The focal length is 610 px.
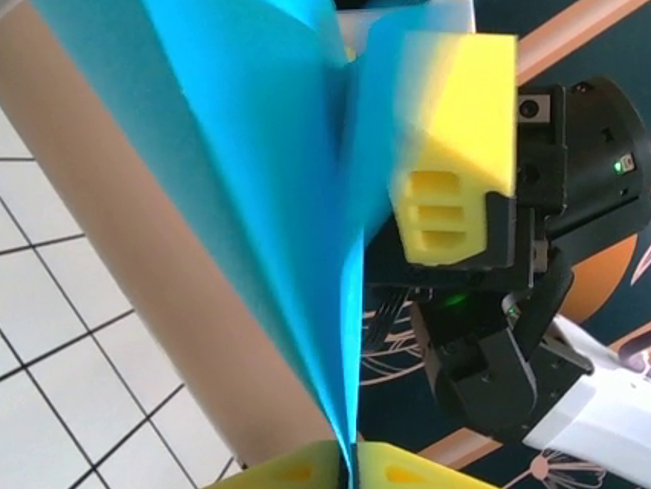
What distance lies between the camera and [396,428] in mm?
743

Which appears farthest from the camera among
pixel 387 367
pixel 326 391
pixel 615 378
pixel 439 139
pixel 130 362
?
pixel 387 367

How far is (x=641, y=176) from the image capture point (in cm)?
24.7

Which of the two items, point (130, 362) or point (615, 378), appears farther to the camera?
point (130, 362)

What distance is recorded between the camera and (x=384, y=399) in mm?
741

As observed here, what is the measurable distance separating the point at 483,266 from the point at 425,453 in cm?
63.8

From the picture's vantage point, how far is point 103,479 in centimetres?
49.5

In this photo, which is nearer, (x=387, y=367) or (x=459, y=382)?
(x=459, y=382)

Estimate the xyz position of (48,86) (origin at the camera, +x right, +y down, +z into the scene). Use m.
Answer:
(-0.344, -0.196, 0.755)

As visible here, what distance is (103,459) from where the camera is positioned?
51.0 centimetres

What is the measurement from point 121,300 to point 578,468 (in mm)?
554

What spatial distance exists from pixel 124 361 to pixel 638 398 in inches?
18.75

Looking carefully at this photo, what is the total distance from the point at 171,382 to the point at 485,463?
0.376 m

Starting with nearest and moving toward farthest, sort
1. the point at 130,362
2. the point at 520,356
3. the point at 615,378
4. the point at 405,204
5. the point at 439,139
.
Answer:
1. the point at 439,139
2. the point at 405,204
3. the point at 520,356
4. the point at 615,378
5. the point at 130,362

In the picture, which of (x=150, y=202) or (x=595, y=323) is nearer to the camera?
(x=595, y=323)

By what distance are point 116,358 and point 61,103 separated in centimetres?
34.6

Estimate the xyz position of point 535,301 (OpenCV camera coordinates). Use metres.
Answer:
(0.095, 0.026, 0.272)

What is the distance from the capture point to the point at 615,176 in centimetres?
24.4

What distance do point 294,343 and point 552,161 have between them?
134 millimetres

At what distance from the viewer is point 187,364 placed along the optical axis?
2.376 feet

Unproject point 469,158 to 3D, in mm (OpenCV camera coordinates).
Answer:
(28, -17, 116)

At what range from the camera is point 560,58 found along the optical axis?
0.623 metres

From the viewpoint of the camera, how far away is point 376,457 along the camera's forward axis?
8.3cm
